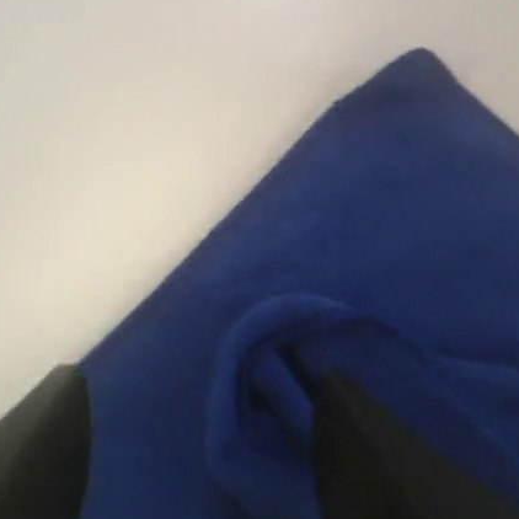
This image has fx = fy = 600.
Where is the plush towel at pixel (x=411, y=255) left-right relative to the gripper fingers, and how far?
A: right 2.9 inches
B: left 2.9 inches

A: right 2.9 inches

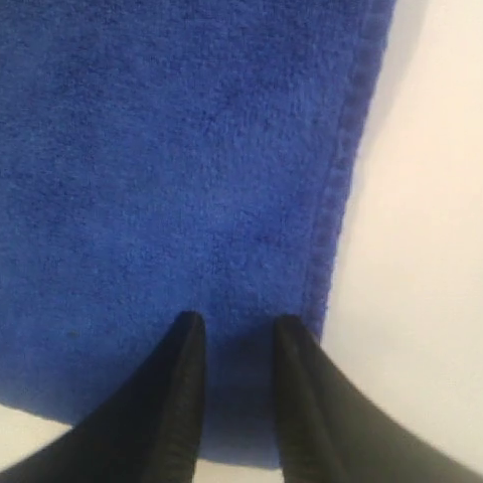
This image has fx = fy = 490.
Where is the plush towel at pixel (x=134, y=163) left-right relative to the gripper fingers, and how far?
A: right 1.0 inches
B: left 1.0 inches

B: left 1.0 inches

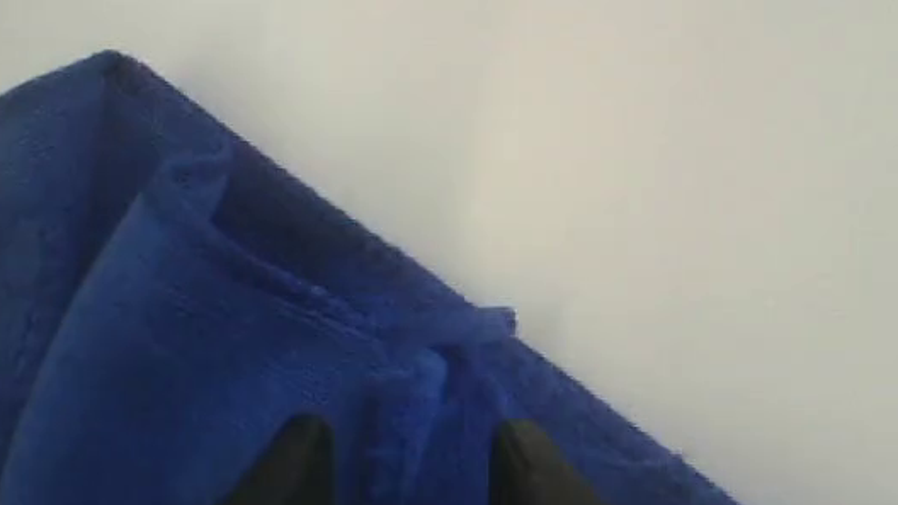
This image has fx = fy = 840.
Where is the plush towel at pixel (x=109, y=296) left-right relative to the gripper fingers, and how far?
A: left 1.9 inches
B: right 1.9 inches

A: left 1.9 inches

